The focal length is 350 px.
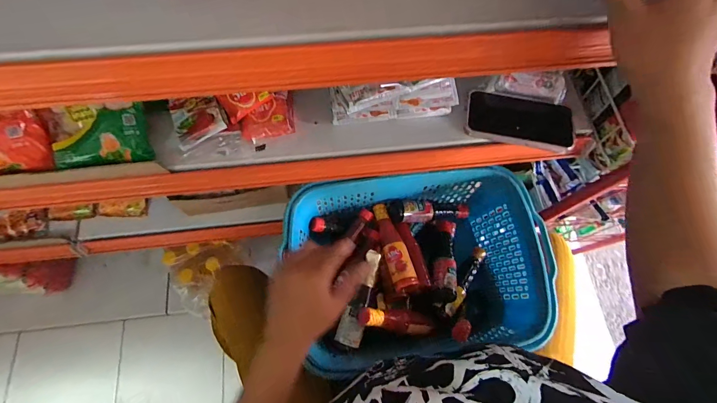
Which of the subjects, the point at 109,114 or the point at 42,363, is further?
the point at 42,363

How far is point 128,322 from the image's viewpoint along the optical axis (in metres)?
1.065

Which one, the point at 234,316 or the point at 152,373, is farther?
the point at 152,373

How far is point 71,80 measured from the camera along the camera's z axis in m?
0.277

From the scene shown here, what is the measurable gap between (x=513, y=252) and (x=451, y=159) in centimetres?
20.3

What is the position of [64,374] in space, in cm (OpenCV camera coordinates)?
(-90.3, 53.3, 106.7)

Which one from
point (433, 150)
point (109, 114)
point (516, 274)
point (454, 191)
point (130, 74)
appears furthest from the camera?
point (454, 191)

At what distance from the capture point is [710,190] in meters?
0.287

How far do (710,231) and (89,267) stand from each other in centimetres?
136.0

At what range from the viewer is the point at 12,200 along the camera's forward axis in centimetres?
47.4

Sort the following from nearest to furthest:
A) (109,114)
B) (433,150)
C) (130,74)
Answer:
(130,74)
(109,114)
(433,150)

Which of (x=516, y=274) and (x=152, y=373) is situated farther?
(x=152, y=373)

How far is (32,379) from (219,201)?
0.994 metres

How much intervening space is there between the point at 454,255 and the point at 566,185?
0.289 m

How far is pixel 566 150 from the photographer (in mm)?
480

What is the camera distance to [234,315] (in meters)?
0.625

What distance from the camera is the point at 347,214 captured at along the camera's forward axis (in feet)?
2.228

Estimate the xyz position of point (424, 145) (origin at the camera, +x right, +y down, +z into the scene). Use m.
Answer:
(0.097, -0.082, 0.509)

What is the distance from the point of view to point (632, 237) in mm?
343

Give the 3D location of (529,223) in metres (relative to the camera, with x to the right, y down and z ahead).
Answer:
(0.265, 0.035, 0.536)

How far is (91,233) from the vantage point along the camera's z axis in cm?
68.6

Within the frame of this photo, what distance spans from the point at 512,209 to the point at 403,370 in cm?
32.2

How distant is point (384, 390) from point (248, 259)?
80.1 centimetres
